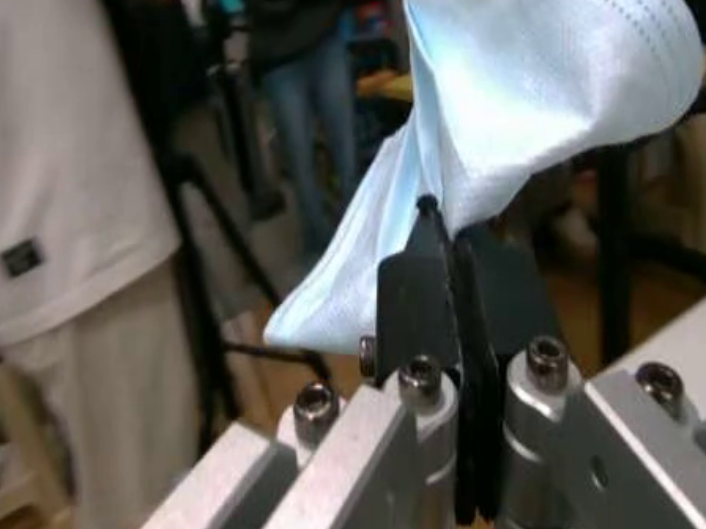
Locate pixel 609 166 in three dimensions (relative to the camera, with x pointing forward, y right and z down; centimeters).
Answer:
(101.9, 53.3, -15.4)

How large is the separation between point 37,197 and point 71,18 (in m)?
0.174

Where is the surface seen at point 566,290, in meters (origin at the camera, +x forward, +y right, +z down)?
(1.944, 0.833, 0.076)

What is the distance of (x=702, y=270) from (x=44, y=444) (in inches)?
85.74

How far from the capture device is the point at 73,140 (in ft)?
2.172

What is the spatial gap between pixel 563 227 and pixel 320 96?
1.136 meters

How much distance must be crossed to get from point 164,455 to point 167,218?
26.4 cm

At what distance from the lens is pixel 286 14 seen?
211.1 centimetres

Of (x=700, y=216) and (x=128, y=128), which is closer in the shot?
(x=128, y=128)

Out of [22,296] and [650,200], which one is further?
[650,200]

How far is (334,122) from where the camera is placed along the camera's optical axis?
235.4 cm

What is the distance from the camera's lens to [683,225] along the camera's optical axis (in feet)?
6.140

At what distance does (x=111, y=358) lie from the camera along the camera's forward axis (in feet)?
2.379

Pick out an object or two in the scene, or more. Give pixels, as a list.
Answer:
- mask (522, 55)

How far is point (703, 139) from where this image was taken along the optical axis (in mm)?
1741

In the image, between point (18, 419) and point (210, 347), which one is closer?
point (210, 347)

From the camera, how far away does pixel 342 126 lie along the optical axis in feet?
7.749

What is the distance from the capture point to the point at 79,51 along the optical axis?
0.654 m
